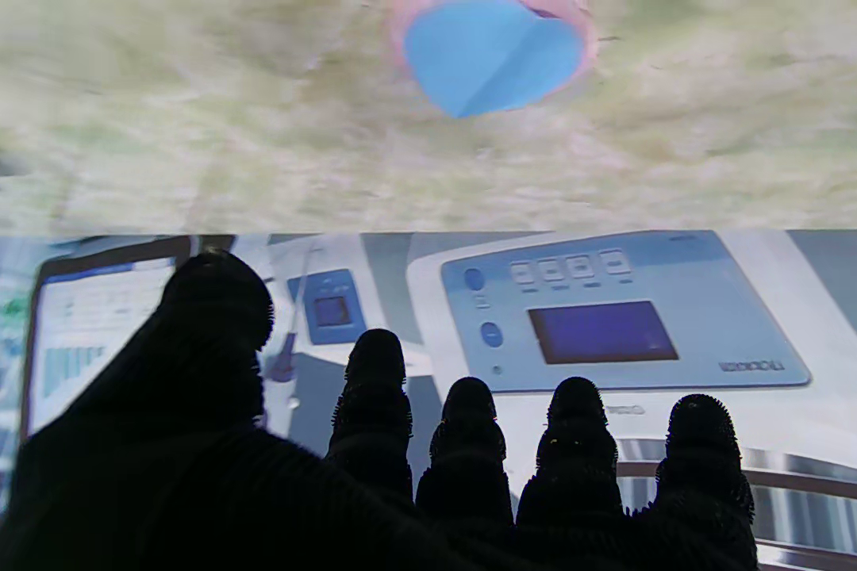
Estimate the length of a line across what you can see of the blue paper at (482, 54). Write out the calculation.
Physical span: about 7.7 cm
Edge pixels: (411, 67), (581, 38)
Span in pixels = sqrt((581 - 411)^2 + (67 - 38)^2) = 172 px
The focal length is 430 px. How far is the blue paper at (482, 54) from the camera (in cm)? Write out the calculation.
Depth = focal length * physical span / span in pixels = 430 * 7.7 / 172 = 19.2 cm
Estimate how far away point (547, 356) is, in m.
0.47
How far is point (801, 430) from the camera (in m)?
0.40
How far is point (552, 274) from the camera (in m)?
0.49
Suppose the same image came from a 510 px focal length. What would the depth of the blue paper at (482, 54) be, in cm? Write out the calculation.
Depth = focal length * physical span / span in pixels = 510 * 7.7 / 172 = 22.8 cm
